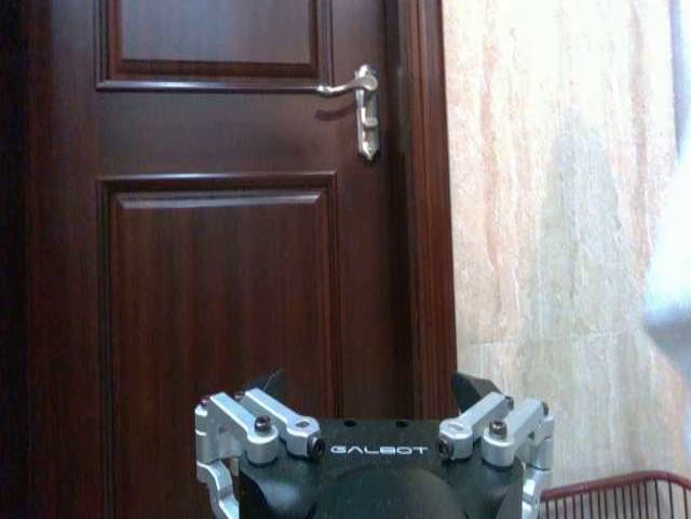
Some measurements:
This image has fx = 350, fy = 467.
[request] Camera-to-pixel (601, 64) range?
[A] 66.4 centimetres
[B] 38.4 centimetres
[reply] [A]
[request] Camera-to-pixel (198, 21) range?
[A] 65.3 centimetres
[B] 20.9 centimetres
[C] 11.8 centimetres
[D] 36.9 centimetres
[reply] [A]
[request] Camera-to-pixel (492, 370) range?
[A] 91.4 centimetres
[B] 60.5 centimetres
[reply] [B]
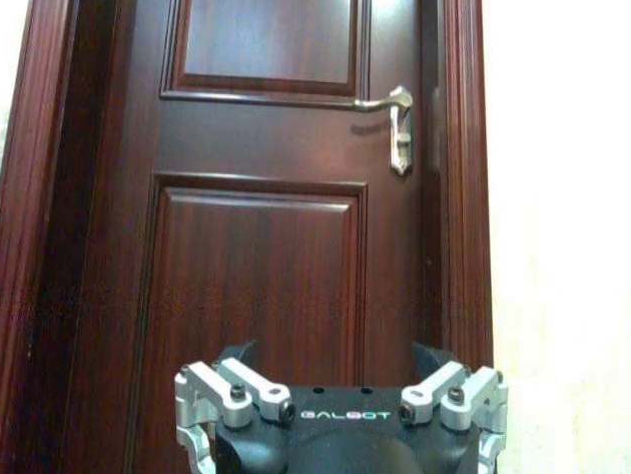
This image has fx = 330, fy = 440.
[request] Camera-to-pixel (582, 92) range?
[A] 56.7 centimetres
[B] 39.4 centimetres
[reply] [A]
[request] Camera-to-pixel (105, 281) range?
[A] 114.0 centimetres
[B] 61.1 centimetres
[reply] [B]
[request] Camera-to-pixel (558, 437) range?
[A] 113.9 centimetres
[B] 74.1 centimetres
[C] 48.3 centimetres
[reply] [C]
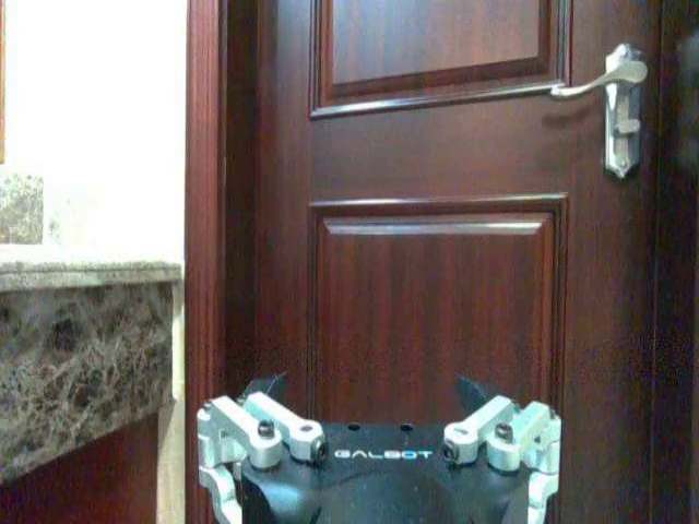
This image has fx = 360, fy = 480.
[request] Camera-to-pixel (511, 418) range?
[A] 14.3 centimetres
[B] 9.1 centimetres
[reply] [A]
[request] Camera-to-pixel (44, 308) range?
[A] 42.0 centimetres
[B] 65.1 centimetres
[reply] [A]
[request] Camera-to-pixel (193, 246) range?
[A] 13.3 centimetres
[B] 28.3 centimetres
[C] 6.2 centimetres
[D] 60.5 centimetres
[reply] [D]
